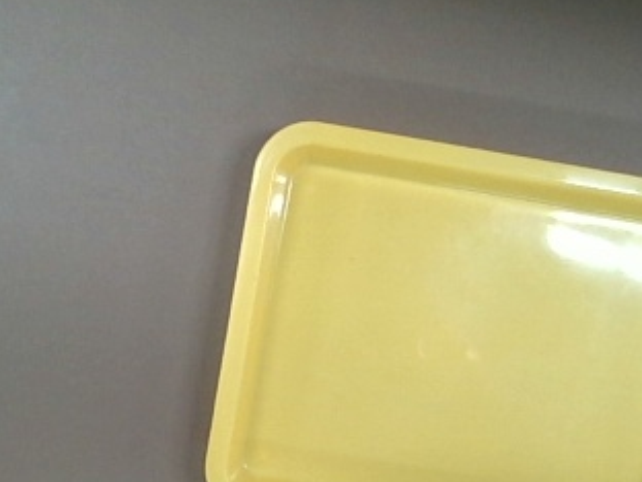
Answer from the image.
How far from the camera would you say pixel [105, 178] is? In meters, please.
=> About 0.533 m from the camera.
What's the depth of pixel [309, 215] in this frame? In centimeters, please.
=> Roughly 54.3 cm.
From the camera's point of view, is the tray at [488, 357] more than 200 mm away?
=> yes
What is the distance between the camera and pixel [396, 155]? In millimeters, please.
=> About 529 mm.
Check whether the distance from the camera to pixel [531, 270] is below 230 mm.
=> no
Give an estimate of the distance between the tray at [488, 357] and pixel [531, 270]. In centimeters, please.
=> Around 6.5 cm.
